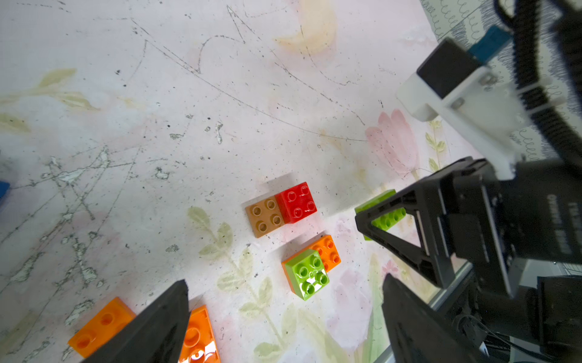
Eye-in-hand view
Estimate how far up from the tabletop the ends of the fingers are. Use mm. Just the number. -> 119
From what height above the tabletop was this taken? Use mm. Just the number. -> 216
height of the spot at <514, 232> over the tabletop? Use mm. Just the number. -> 153
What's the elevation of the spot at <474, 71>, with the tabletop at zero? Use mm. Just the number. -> 159
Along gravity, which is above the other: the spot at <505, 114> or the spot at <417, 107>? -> spot at <505, 114>
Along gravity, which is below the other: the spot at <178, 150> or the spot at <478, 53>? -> spot at <178, 150>
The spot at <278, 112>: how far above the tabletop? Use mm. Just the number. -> 0
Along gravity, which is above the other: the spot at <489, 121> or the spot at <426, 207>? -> spot at <489, 121>
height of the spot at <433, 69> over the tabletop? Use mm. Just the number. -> 141
